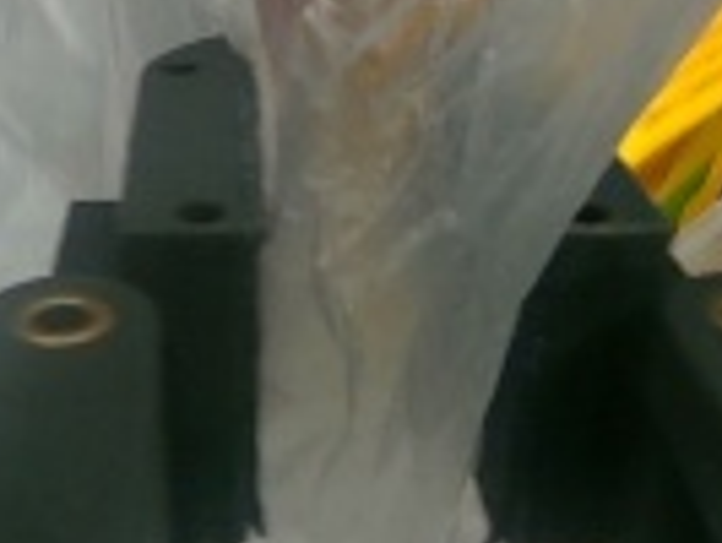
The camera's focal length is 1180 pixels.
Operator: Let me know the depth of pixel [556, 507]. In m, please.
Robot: Its depth is about 0.094 metres.
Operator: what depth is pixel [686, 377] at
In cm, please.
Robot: The depth is 7.7 centimetres.
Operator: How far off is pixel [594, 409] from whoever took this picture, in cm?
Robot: 9.1 centimetres or so.
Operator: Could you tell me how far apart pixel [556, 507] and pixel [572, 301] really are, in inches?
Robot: That's roughly 0.7 inches.
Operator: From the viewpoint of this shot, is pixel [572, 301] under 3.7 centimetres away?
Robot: No
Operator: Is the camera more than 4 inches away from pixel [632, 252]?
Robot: No
